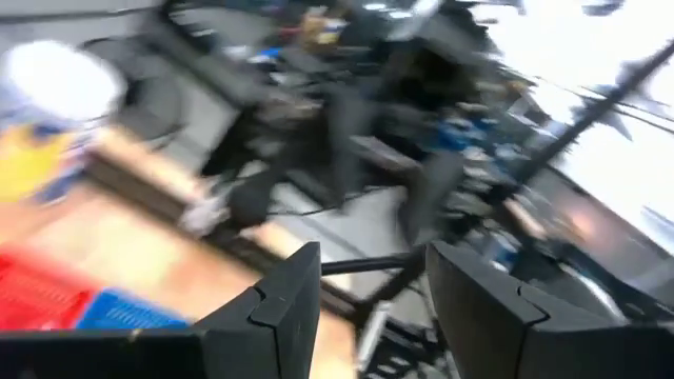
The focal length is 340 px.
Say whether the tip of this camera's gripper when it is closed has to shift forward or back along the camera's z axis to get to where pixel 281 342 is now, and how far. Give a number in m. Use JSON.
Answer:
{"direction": "back", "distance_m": 0.047}

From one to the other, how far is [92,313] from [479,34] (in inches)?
20.08

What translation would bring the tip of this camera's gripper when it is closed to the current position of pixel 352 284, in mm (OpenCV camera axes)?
(22, 218, 772)

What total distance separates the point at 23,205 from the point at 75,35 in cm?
265.8

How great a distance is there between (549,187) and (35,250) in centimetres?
522.6

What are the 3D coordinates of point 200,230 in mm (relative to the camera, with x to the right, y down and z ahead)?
(-274, 73, 671)

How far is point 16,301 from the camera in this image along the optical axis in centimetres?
40.2

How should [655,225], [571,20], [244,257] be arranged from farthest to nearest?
[655,225] > [571,20] > [244,257]

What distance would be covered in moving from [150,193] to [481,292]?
27.58 inches

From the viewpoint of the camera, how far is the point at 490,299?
0.068 metres

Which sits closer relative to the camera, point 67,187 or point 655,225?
point 67,187

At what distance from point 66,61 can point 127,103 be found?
1599 millimetres

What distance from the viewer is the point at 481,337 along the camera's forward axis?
2.84 inches

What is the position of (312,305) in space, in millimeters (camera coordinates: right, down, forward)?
(-7, 29, 88)

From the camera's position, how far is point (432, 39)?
215 mm

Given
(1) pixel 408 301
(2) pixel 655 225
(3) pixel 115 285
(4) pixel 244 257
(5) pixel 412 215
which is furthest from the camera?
(2) pixel 655 225

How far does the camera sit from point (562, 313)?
0.198ft

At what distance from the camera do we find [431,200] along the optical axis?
0.667 ft

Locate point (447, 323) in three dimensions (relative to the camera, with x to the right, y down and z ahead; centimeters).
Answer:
(2.8, 3.4, 8.9)

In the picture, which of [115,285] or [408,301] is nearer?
[115,285]

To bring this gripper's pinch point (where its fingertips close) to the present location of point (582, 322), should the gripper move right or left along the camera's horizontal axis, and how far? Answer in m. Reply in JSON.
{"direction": "right", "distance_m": 0.031}

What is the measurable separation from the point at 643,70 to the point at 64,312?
35.54 inches

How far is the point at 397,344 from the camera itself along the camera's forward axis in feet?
2.714

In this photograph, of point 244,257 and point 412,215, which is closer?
point 412,215

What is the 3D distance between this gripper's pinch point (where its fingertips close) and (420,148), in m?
0.137

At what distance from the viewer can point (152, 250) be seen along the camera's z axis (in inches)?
22.89

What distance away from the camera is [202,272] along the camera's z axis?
620 mm
